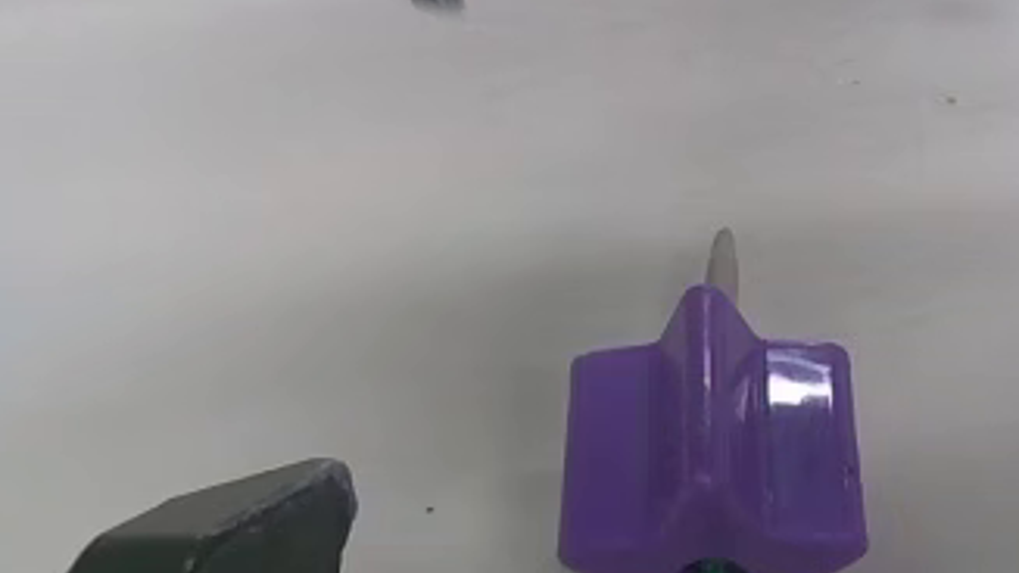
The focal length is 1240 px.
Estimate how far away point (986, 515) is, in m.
0.150
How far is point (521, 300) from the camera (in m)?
0.184
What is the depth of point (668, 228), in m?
0.193
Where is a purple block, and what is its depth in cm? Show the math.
Location: (712, 437)
Edges: (565, 467), (855, 467)
Apparent size = 855 - 565 = 290 px
Real size ~ 3.2 cm
Depth = focal length * real size / apparent size = 1240 * 3.2 / 290 = 13.7 cm
